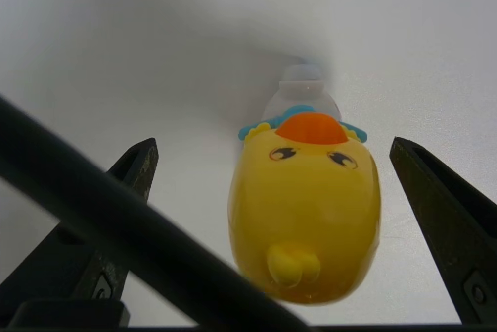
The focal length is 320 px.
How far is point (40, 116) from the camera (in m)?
0.218
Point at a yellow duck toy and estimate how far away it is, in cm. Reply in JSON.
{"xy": [305, 207], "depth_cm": 8.2}
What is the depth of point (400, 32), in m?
0.175
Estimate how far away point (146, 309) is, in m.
0.237
